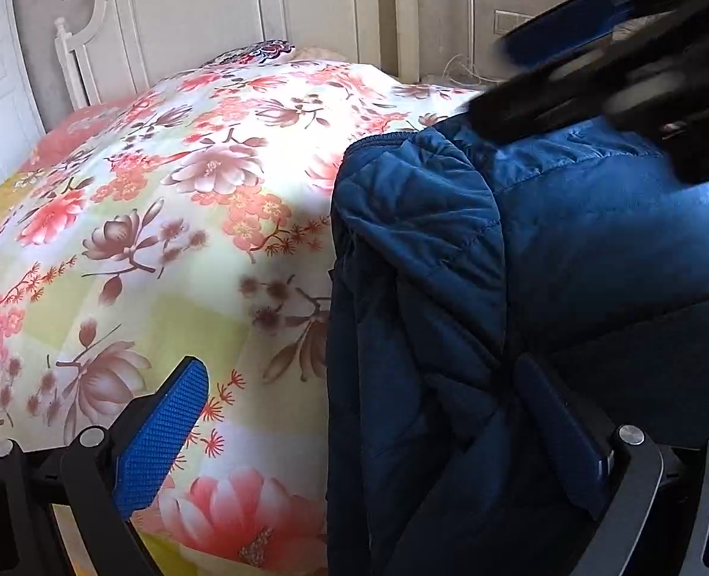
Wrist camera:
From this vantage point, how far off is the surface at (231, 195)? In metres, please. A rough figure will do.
0.24 metres
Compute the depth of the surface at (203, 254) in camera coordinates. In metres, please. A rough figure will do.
0.21 metres
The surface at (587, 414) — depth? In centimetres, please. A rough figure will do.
7 centimetres
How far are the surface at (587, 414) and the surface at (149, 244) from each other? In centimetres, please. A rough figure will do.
24 centimetres
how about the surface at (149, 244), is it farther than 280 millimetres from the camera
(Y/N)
N
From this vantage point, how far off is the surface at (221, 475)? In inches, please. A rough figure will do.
6 inches
